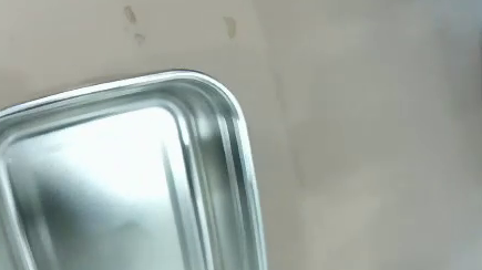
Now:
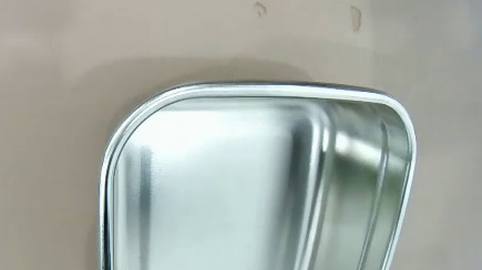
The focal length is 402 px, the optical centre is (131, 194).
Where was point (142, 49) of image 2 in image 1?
[47, 89]
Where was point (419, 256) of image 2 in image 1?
[355, 228]
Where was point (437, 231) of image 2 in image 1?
[368, 202]
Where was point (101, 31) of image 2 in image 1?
[14, 81]
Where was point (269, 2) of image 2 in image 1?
[147, 31]
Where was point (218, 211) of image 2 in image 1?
[137, 212]
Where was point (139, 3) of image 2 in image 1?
[39, 54]
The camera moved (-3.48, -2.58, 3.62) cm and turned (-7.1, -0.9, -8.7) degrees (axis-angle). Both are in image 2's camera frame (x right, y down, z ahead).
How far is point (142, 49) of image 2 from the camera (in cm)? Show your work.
Same point in image 1: (47, 89)
Lens distortion: too large to triangulate
Depth: about 16.1 cm
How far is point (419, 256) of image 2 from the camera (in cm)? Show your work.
Same point in image 1: (355, 228)
Lens distortion: too large to triangulate
Depth: about 23.0 cm
